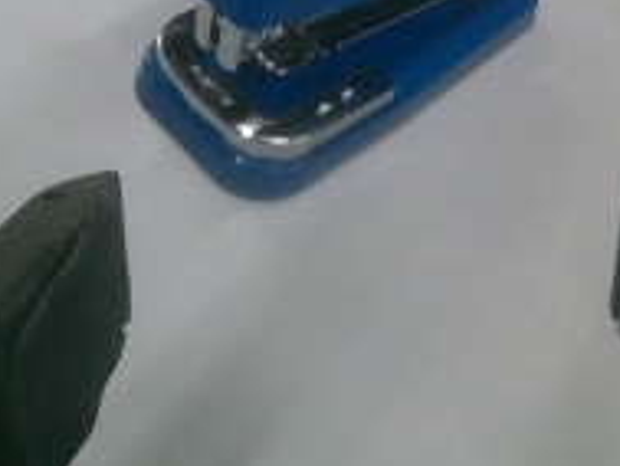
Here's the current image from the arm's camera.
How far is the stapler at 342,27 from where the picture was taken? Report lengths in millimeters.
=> 178
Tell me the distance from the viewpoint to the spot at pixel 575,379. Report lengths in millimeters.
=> 165
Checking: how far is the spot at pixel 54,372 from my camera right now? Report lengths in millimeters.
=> 75
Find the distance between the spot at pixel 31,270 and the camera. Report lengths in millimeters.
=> 73
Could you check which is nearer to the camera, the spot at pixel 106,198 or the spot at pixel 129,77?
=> spot at pixel 106,198
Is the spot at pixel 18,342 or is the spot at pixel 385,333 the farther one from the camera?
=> spot at pixel 385,333
